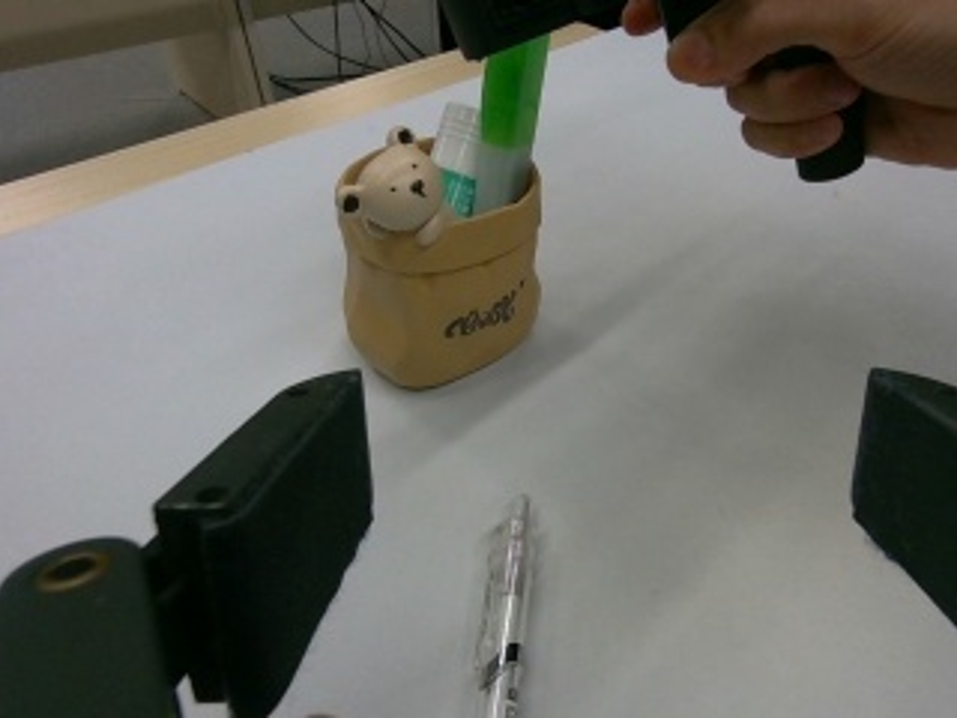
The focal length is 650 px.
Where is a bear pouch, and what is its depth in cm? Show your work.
Pixel: (441, 300)
Endpoints: (345, 309), (532, 266)
Span in the image = √((532 - 345)² + (309 - 266)²) = 192 px
Physical span ≈ 7.7 cm
Distance = focal length · physical span / span in the image = 650 · 7.7 / 192 = 26.1 cm
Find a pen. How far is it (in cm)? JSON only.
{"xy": [497, 653], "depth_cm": 19.2}
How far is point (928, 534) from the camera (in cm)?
8.2
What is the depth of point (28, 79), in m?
1.97
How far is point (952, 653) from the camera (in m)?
0.21
